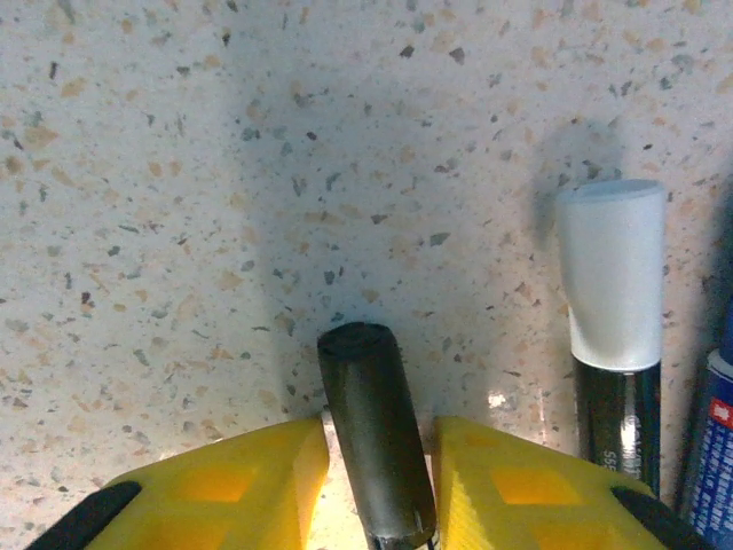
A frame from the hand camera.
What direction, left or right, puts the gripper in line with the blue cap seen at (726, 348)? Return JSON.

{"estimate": "right"}

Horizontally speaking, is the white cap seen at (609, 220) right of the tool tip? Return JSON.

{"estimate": true}

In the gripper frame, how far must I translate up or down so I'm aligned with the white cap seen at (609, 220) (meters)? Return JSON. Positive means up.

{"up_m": 0.049}

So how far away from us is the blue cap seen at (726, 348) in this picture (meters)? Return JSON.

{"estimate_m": 0.086}

